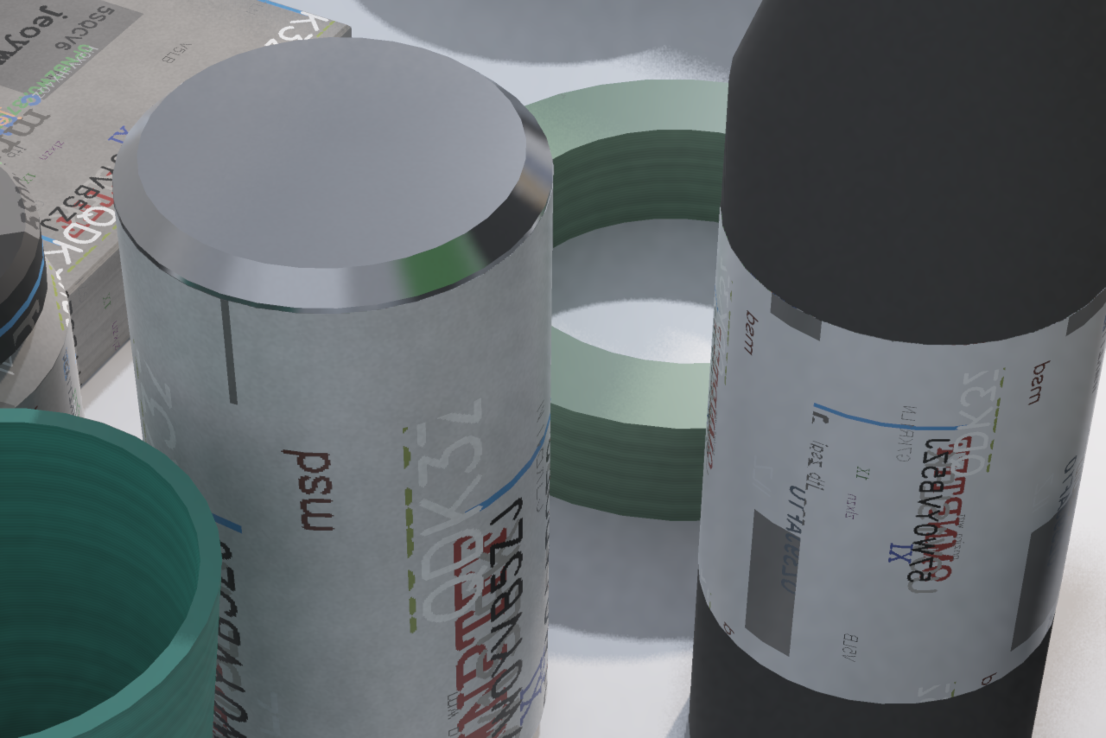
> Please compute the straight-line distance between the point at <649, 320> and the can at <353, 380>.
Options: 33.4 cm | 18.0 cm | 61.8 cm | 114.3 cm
18.0 cm
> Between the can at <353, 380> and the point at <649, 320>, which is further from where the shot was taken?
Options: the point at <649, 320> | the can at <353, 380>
the point at <649, 320>
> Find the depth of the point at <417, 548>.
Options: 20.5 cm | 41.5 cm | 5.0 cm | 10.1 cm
41.5 cm
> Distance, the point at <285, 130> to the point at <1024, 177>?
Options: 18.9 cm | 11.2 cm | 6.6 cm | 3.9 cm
11.2 cm
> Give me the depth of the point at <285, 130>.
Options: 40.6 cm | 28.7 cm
40.6 cm
